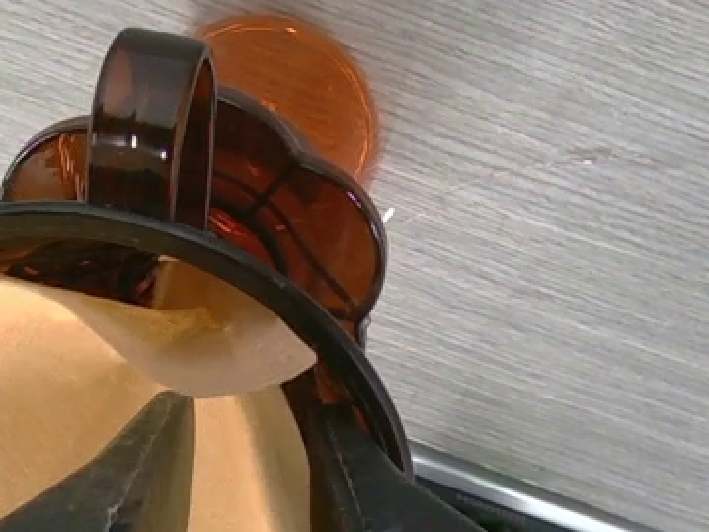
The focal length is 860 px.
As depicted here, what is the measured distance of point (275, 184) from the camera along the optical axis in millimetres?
181

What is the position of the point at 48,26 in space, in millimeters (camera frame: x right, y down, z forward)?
(-115, -90, 314)

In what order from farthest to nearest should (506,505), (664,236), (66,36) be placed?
(506,505) > (664,236) > (66,36)

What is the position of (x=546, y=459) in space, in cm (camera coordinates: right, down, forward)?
(8.4, 8.7, 38.8)

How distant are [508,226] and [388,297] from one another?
5.6cm

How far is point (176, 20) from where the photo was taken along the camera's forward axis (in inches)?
12.22

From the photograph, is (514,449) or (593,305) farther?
(514,449)

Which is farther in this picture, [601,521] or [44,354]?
[601,521]

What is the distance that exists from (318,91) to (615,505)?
0.761ft

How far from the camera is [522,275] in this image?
0.35m

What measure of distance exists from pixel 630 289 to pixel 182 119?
26.2cm

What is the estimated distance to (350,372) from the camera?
0.419 ft

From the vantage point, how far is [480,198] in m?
0.34

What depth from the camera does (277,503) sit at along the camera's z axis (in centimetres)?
12.5

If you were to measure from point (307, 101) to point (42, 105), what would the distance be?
0.11 m

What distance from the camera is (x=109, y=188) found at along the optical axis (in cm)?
12.4

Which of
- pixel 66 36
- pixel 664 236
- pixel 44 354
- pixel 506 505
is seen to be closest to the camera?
pixel 44 354

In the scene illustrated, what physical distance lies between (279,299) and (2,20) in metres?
0.25

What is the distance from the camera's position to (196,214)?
0.14m

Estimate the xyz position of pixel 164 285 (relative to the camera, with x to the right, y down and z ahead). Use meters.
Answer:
(-0.029, 0.003, 0.130)

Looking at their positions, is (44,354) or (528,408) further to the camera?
(528,408)

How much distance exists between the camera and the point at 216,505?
0.12m

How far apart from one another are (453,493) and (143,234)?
308mm
